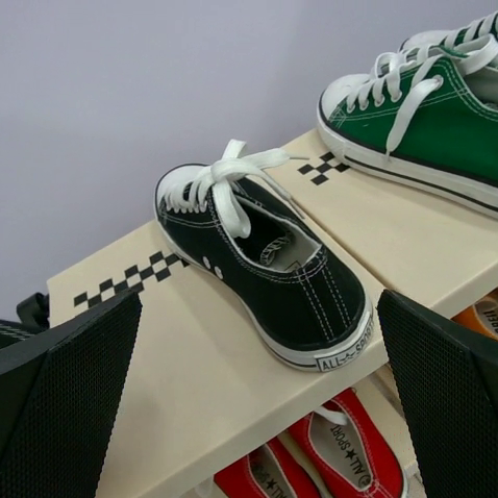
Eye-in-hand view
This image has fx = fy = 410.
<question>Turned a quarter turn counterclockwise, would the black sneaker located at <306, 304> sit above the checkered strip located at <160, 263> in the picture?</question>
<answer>Yes</answer>
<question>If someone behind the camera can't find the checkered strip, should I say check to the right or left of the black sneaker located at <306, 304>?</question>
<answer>Left</answer>
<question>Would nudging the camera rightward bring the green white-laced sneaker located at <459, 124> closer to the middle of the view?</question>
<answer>Yes</answer>
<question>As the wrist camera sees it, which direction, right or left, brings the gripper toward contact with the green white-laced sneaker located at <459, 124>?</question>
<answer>Right</answer>
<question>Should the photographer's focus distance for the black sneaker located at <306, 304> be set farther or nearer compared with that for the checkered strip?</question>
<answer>Nearer</answer>
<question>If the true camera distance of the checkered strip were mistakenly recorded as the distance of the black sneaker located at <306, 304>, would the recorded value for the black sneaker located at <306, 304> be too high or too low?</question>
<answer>Too high</answer>
